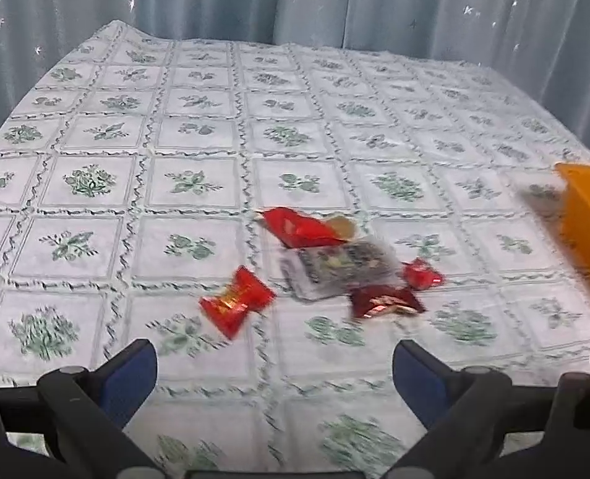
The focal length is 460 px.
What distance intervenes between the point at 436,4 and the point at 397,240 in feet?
2.145

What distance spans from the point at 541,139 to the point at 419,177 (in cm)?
28.1

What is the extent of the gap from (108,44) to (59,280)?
0.501m

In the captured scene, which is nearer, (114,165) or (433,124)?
(114,165)

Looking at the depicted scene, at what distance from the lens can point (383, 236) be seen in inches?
15.81

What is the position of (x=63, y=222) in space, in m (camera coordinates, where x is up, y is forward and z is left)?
(0.014, 0.360, 0.196)

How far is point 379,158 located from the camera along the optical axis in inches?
19.47

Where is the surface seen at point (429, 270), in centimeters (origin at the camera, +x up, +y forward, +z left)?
(-2.4, 35.4, -10.6)

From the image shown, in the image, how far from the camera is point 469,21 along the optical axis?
0.810m

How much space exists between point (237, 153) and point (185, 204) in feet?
0.307

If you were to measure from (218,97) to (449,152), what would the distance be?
0.973 ft

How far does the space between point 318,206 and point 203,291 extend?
14.5 cm

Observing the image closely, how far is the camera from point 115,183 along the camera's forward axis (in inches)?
16.03

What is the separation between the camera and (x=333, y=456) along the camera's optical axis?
0.801 ft

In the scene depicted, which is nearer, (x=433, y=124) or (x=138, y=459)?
(x=138, y=459)

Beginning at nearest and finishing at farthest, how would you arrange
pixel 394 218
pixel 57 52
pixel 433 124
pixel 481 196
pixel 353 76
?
pixel 394 218 → pixel 481 196 → pixel 433 124 → pixel 353 76 → pixel 57 52

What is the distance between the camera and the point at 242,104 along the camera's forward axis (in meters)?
0.555

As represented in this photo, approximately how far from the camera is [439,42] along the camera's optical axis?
0.854m

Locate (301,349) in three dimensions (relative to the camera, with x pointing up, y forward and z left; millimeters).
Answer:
(-72, 300, -5)

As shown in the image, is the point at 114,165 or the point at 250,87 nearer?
the point at 114,165

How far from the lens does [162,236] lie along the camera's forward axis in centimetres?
36.5

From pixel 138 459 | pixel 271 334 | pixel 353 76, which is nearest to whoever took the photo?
pixel 138 459

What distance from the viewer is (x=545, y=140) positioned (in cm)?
61.1
